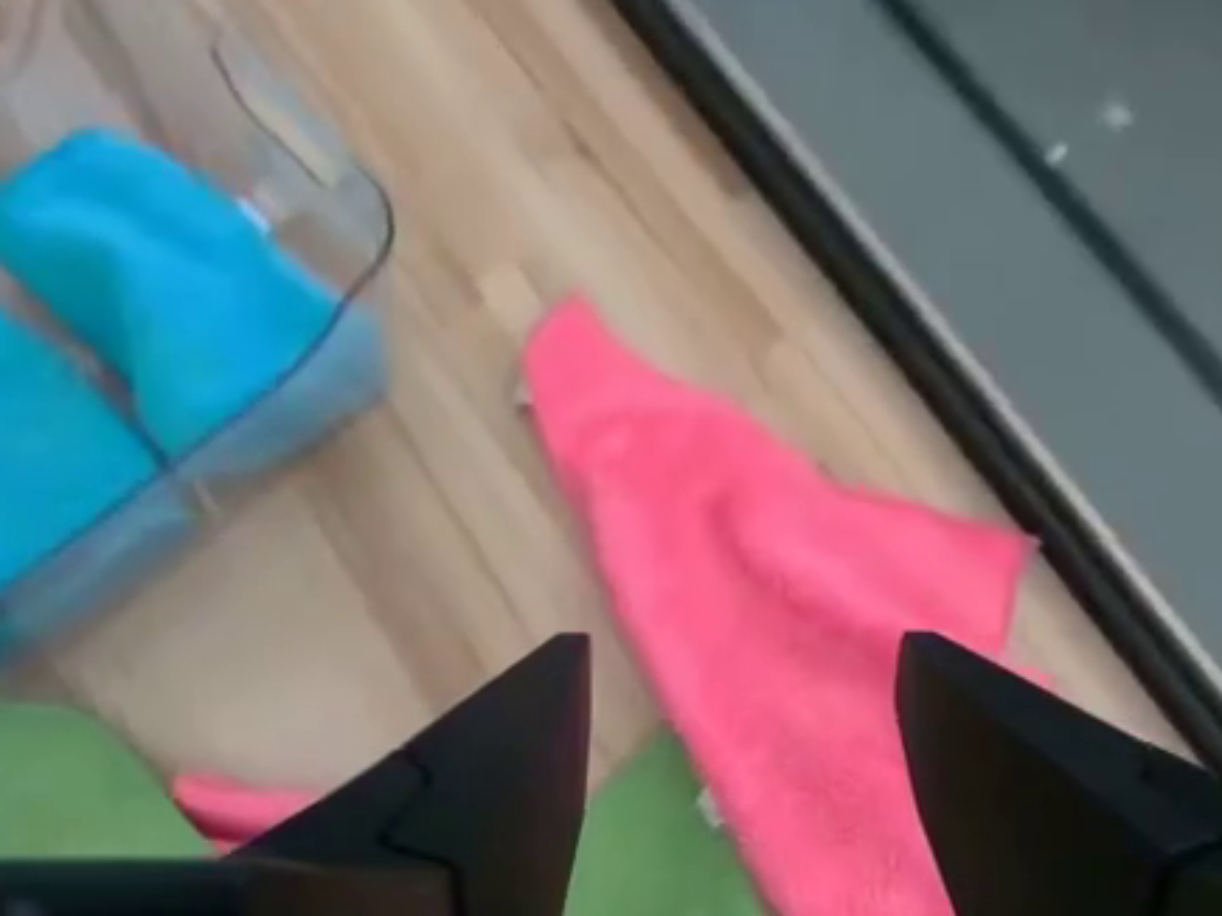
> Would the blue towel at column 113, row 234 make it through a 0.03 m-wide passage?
No
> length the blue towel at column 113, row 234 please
About 0.156 m
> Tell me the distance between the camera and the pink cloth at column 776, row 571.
About 0.398 m
